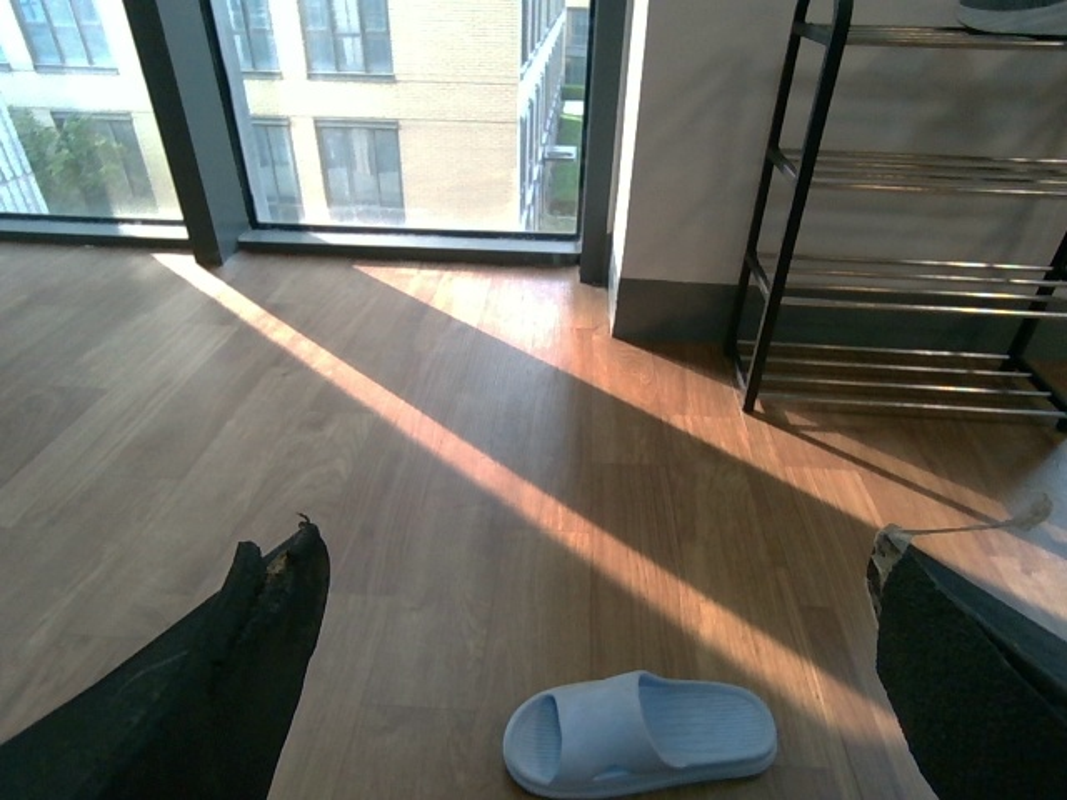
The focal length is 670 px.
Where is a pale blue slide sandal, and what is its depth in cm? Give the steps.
Position in the image: (636, 732)
Endpoints: (505, 752), (768, 712)
Apparent size = √((768 − 505)² + (752 − 712)²) = 266 px
True size ≈ 23.4 cm
Distance from the camera = focal length × true size ÷ apparent size = 670 × 23.4 ÷ 266 = 58.9 cm
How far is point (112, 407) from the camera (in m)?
1.023
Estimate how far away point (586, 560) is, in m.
0.766
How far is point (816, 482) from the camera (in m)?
0.879
